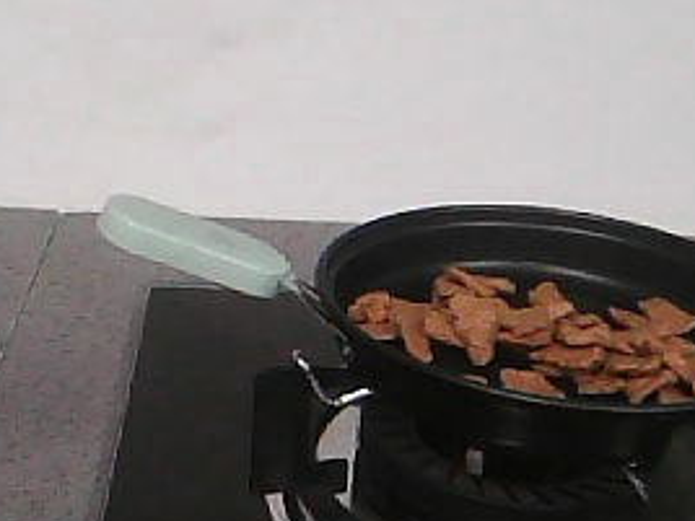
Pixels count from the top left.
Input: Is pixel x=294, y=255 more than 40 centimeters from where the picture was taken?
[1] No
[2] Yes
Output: [2]
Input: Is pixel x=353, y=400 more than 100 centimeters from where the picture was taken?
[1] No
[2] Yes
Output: [1]
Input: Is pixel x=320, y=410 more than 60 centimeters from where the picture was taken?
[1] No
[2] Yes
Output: [1]
